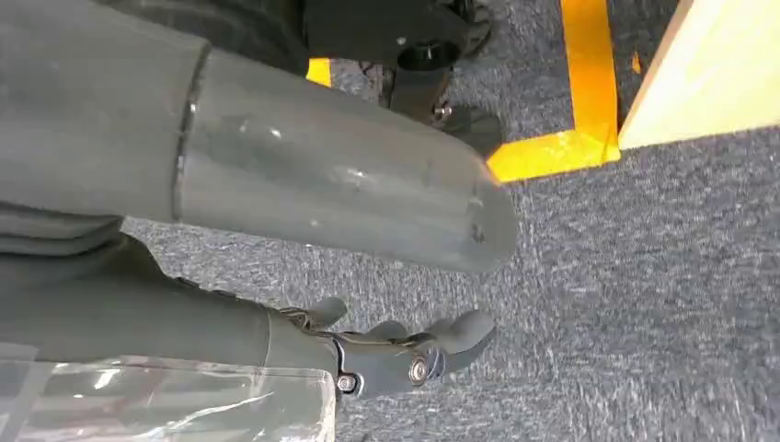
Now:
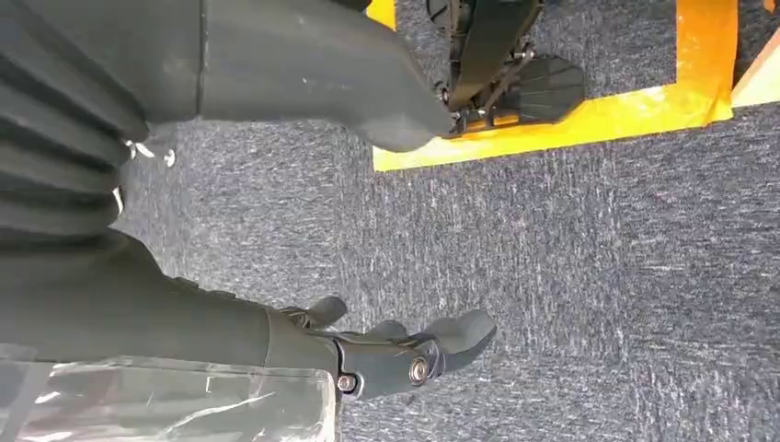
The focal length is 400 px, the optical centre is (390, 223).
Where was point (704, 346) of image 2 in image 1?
[619, 357]
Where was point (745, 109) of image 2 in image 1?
[629, 150]
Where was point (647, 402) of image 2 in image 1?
[578, 415]
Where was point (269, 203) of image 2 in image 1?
[211, 249]
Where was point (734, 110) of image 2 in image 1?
[621, 151]
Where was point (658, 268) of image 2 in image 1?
[576, 290]
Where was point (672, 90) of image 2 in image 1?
[572, 135]
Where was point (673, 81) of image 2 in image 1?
[572, 128]
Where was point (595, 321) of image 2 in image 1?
[528, 343]
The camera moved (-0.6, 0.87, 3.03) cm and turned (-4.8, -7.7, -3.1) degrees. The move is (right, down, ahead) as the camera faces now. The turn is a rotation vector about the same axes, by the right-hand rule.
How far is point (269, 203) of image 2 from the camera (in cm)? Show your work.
In image 1: (211, 249)
Lens distortion: small
With the camera's turn undone = (211, 249) rotated by (4.8, 7.7, 3.1) degrees = (272, 207)
Disparity in y = 207 − 203 = 4 px, too small to triangulate
Estimated depth ≈ 85.8 cm
